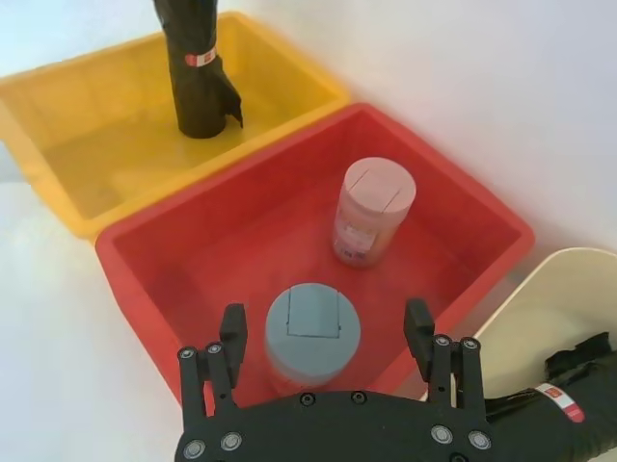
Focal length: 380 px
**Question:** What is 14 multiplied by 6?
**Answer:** 14 multiplied by 6 is 84.

**Question:** The pink jar seen at (371, 213) is less than 410 mm from camera, true? Answer in JSON.
**Answer:** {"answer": true}

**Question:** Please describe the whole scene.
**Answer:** A black gripper reaches over a red bin holding two upright containers, one with a grey-blue top and one that is pale pink. A yellow bin beside it holds a dark, wrapped-looking object with a red and white label. At the right, a cream-coloured container sits near another dark object with a similar label.

**Question:** How far from the camera would you say the grey-lidded jar seen at (310, 328) is (millimeters)? Answer in JSON.
**Answer:** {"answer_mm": 194}

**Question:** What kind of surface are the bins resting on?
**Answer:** They are resting on a plain, pale white surface.

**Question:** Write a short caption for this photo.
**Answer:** Gripper above colourful bins

